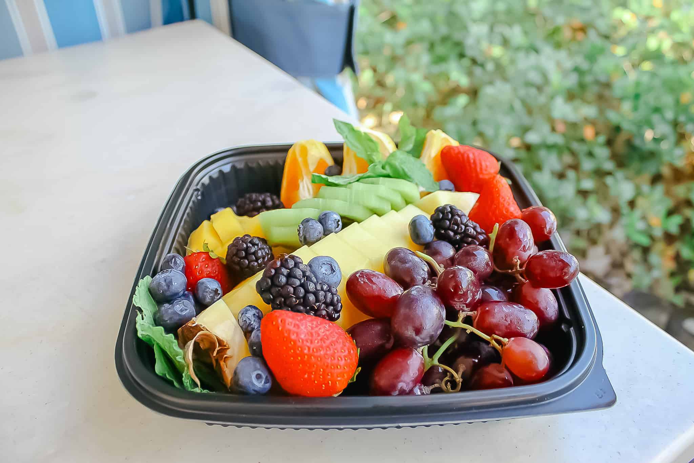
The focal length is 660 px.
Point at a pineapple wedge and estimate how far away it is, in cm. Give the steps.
Position in the image: (214, 341)
Edges: (203, 310), (230, 385)
Size in the image = sqrt((230 - 203)^2 + (385 - 310)^2) = 80 px
True size ≈ 3.3 cm
Distance from the camera = focal length * true size / size in the image = 660 * 3.3 / 80 = 27.2 cm
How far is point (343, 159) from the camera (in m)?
0.40
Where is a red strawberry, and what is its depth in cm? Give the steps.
Position in the image: (307, 353)
Edges: (260, 323), (349, 380)
Size in the image = sqrt((349 - 260)^2 + (380 - 323)^2) = 106 px
True size ≈ 4.1 cm
Distance from the camera = focal length * true size / size in the image = 660 * 4.1 / 106 = 25.5 cm
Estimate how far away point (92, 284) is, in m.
0.36
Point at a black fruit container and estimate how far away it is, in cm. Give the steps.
Position in the image: (348, 410)
Edges: (136, 278), (615, 396)
Size in the image = sqrt((615 - 136)^2 + (396 - 278)^2) = 493 px
True size ≈ 19.7 cm
Distance from the camera = focal length * true size / size in the image = 660 * 19.7 / 493 = 26.4 cm
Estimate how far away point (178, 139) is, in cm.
48.3
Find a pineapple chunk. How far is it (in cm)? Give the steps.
Position in the image: (447, 198)
Edges: (414, 203), (479, 196)
Size in the image = sqrt((479 - 414)^2 + (203 - 196)^2) = 65 px
True size ≈ 3.4 cm
Distance from the camera = focal length * true size / size in the image = 660 * 3.4 / 65 = 34.5 cm
